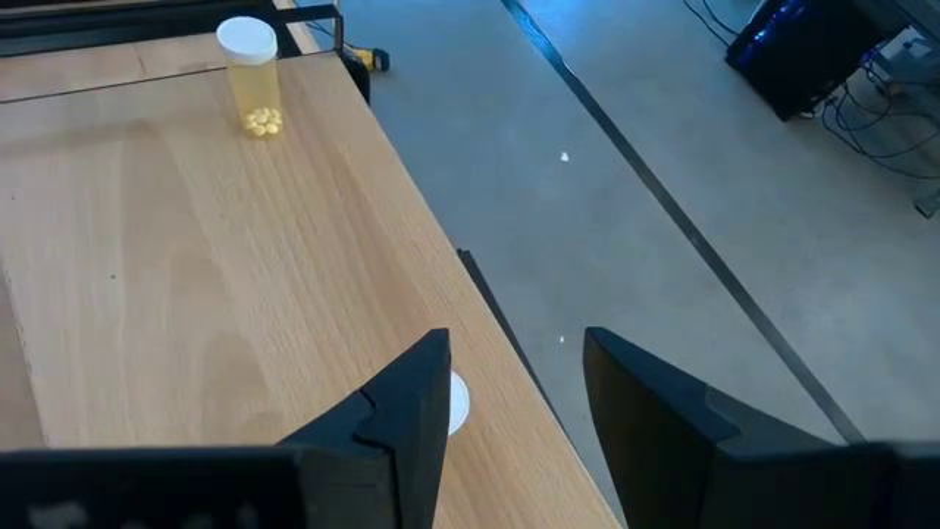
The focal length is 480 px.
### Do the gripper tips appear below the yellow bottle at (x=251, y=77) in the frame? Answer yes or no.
Yes.

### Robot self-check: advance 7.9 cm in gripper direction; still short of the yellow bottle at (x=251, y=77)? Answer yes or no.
yes

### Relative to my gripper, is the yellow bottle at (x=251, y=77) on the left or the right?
It's left for the yellow bottle at (x=251, y=77).

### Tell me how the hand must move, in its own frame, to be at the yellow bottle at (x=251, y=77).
Go 12.7 cm to the left, 6.1 cm up and 16.4 cm forward.

